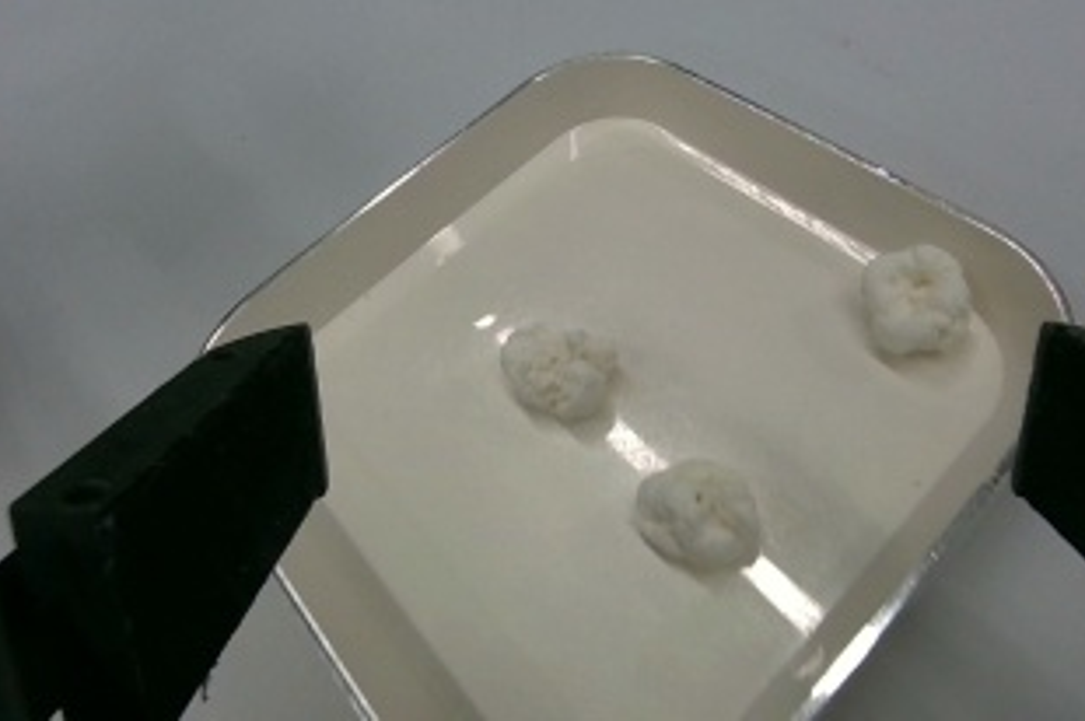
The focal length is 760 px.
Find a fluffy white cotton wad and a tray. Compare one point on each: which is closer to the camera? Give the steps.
Fluffy white cotton wad: at (915, 292), depth ≈ 15.7 cm
Tray: at (631, 211), depth ≈ 20.1 cm
Comparison: 15.7 < 20.1
Closer: fluffy white cotton wad
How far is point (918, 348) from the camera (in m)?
0.155
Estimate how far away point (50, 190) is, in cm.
25.9
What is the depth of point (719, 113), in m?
0.197
